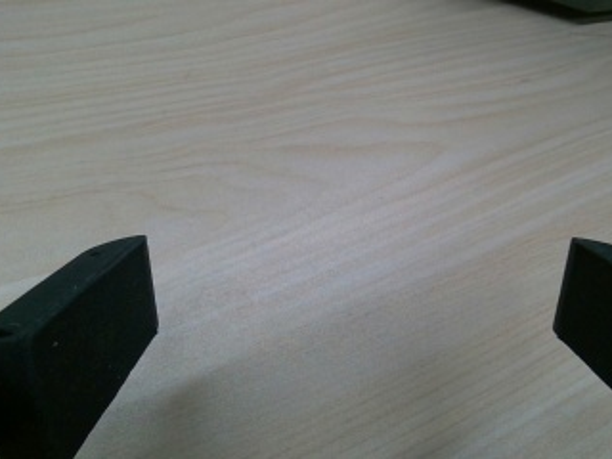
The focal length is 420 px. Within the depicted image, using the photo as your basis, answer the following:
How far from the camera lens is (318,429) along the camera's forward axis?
0.133 metres

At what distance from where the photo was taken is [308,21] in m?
0.318

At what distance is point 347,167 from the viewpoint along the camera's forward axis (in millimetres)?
215

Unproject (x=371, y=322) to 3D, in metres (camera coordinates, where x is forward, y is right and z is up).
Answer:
(0.159, 0.026, -0.036)

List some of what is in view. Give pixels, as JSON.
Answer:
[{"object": "tray", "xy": [611, 6]}]

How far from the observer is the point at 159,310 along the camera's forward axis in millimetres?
155

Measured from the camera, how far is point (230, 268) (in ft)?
0.557

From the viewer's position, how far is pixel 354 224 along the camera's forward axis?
0.625 feet

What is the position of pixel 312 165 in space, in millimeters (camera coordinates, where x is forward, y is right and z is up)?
(214, 4, 33)

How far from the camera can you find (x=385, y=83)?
272mm

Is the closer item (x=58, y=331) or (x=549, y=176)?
(x=58, y=331)

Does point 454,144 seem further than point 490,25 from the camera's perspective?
No

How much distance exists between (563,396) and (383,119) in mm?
167

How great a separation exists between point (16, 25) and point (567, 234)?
0.355m

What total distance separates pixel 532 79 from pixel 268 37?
19.2 centimetres

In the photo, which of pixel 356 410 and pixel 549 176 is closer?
pixel 356 410

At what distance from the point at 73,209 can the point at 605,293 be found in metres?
0.192

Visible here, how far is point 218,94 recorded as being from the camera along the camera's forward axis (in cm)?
24.7
